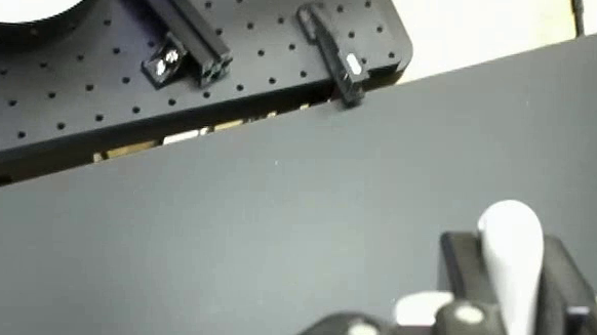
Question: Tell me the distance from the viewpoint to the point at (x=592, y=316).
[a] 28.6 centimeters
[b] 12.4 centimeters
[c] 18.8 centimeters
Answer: [b] 12.4 centimeters

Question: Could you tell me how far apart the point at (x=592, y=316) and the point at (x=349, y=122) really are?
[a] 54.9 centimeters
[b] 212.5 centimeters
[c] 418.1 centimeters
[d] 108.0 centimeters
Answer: [a] 54.9 centimeters

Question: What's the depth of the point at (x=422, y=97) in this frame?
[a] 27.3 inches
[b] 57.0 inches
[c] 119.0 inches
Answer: [a] 27.3 inches

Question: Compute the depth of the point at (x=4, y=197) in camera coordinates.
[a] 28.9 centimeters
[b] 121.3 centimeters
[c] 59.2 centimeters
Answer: [c] 59.2 centimeters

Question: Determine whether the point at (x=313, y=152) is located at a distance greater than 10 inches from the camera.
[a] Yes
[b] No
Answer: [a] Yes

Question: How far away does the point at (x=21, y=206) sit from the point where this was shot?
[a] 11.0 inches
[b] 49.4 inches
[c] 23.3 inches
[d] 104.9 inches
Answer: [c] 23.3 inches

